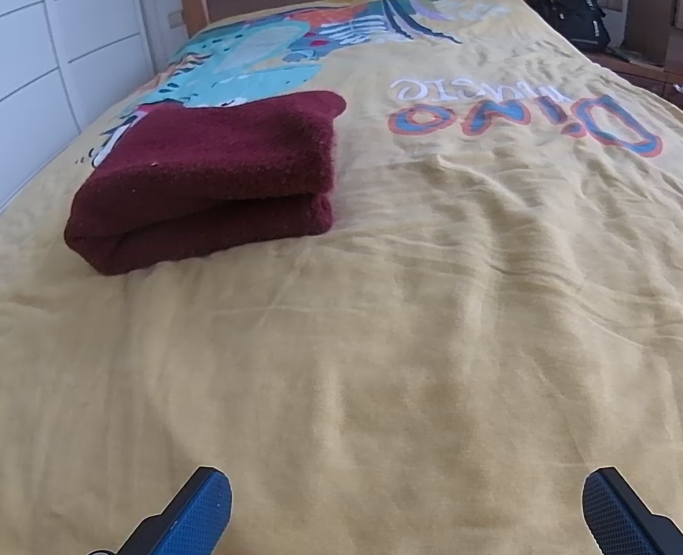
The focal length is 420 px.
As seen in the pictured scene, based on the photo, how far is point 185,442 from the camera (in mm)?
209

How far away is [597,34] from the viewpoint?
130.0 centimetres

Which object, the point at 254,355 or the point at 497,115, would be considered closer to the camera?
the point at 254,355

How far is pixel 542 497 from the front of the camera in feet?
0.511

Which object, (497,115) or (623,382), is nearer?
(623,382)

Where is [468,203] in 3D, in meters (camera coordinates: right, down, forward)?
(0.100, -0.061, 0.327)

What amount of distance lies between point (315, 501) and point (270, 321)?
4.81 inches

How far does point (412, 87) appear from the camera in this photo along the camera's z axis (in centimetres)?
61.4

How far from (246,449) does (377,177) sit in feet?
0.892

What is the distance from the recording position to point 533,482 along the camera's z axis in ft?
0.530

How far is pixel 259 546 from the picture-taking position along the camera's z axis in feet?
0.538

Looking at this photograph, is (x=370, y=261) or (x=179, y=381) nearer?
(x=179, y=381)

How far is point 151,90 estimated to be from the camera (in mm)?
1121

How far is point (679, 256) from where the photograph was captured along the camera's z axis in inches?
9.97

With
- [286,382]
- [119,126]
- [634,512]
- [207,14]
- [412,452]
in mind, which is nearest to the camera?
[634,512]

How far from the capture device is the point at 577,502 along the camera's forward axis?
0.490ft

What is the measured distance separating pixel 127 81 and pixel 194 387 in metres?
2.048

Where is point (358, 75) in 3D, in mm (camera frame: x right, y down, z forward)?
(17, -362, 693)

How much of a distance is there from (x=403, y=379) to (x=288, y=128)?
0.219 m

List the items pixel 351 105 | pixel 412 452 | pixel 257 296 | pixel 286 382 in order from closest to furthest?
pixel 412 452 → pixel 286 382 → pixel 257 296 → pixel 351 105

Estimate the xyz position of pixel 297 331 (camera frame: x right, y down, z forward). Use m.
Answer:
(-0.027, 0.032, 0.256)

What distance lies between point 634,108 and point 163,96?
980mm

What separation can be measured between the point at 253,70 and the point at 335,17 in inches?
24.52
